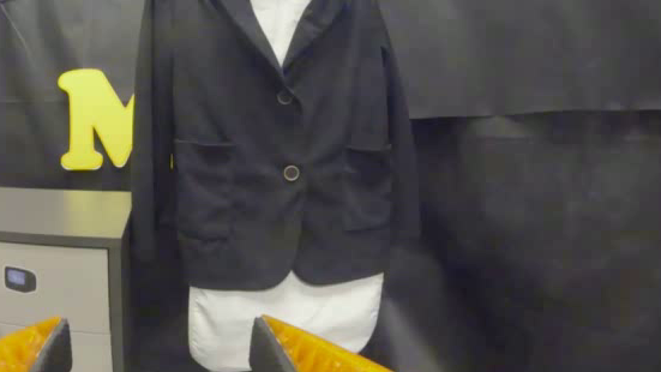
Q1. The grey drawer cabinet at 16,261 — depth? [inches]
A1. ~13.4 in

Q2. The point at 348,315 is how far from the camera? [inches]
A2. ~24.3 in

Q3. how far is the dark blazer at 274,115 from the point at 353,165 in real life
[inches]
A3. ~6.0 in

Q4. Give the depth of the dark blazer at 274,115 relative to the camera. [inches]
A4. ~21.8 in

Q5. Distance from camera to the point at 216,247: does it exceed 50 in? Yes or no?
A5. no

Q6. Estimate depth: the point at 407,163. [inches]
A6. ~26.7 in

Q7. camera distance: the point at 380,43 less than the point at 134,93? Yes or no?
A7. no

